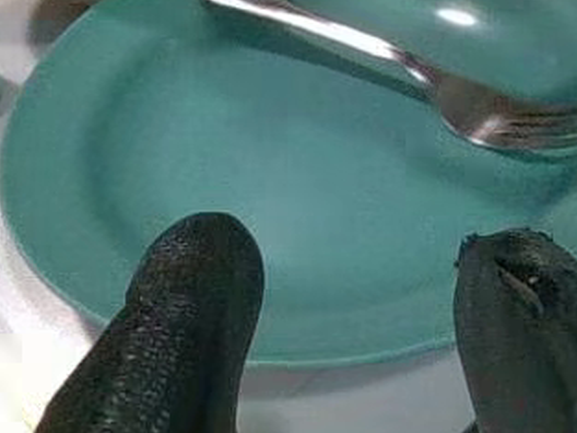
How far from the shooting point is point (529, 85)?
0.856 feet

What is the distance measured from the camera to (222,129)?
0.282 meters

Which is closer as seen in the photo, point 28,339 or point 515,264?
point 515,264

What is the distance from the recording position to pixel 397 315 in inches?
8.22

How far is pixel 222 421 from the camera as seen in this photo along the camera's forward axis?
0.233 feet

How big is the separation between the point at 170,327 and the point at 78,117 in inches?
8.55

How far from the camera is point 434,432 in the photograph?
0.642 feet

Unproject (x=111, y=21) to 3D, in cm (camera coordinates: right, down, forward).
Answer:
(-7.2, -7.9, 30.3)

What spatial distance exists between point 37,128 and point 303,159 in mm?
94

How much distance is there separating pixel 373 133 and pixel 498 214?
0.186 feet

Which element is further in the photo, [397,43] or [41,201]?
[397,43]

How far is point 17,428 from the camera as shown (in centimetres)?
22.2

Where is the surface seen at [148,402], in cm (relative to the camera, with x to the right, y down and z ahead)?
(-1.2, 1.6, 6.4)

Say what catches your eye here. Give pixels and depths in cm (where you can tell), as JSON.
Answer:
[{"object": "teal plate", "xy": [159, 223]}, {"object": "fork", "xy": [408, 67], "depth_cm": 27.3}]

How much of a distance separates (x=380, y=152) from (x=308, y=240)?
4.4 cm

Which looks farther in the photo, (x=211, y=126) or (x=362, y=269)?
(x=211, y=126)

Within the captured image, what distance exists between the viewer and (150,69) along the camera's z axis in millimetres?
300

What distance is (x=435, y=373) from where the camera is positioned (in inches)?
8.01
